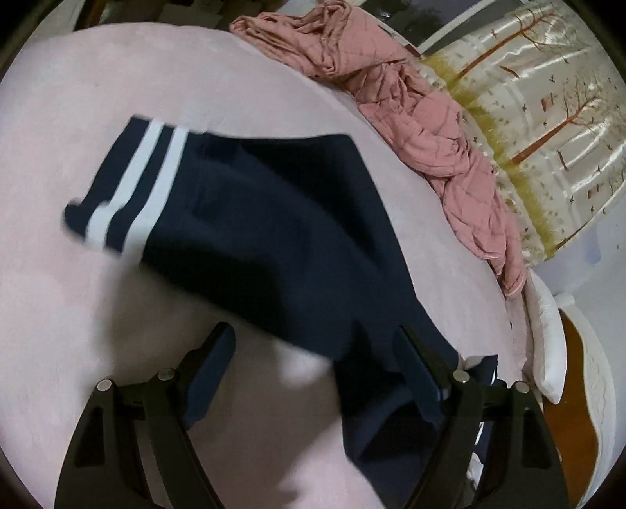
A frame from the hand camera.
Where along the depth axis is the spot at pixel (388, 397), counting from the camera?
13.6 cm from the camera.
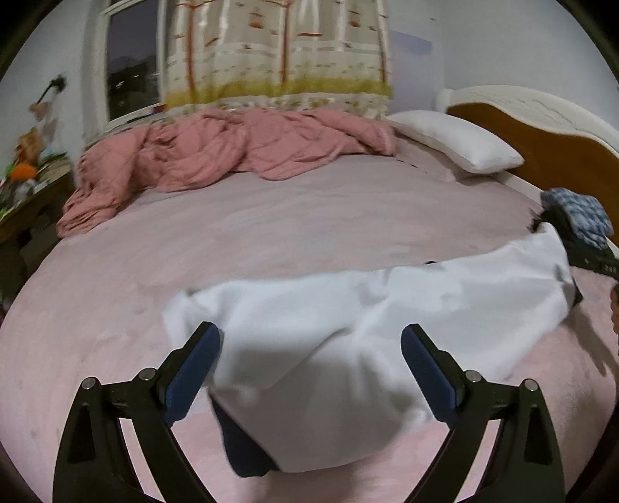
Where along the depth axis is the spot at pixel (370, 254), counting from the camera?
41.6 cm from the camera.
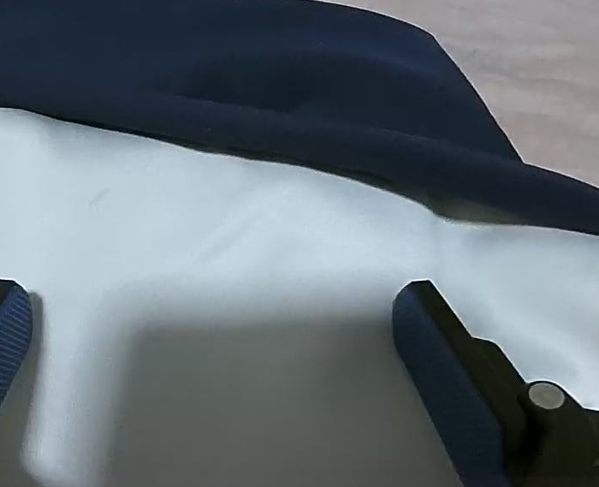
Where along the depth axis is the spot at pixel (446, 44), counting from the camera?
33.4 cm from the camera.
